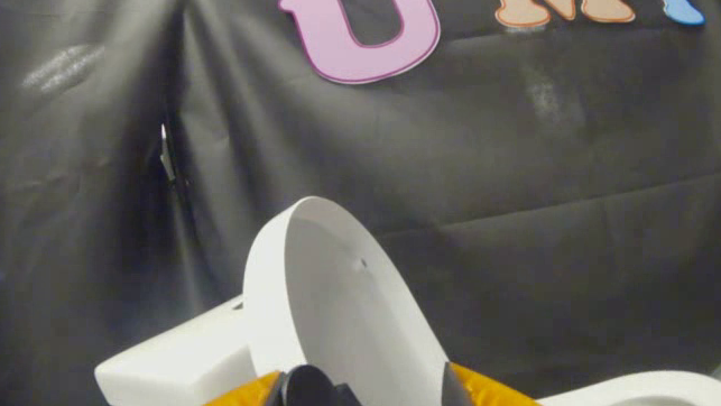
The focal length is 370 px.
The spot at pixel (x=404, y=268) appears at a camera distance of 72.6 centimeters.
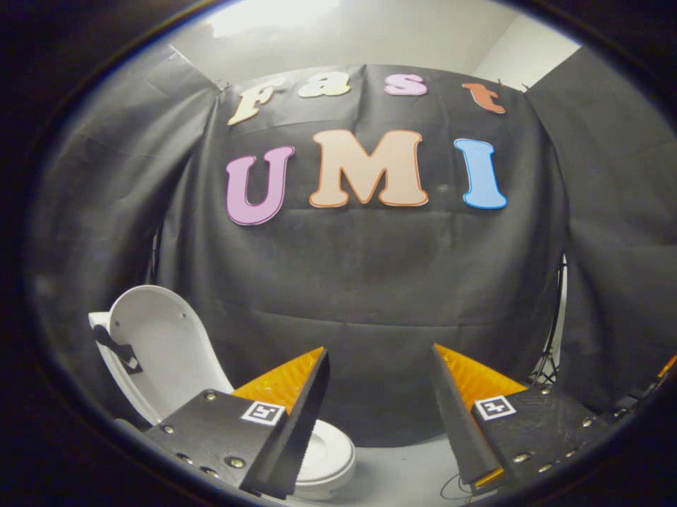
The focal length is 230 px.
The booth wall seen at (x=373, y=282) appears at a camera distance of 65.6 centimeters.
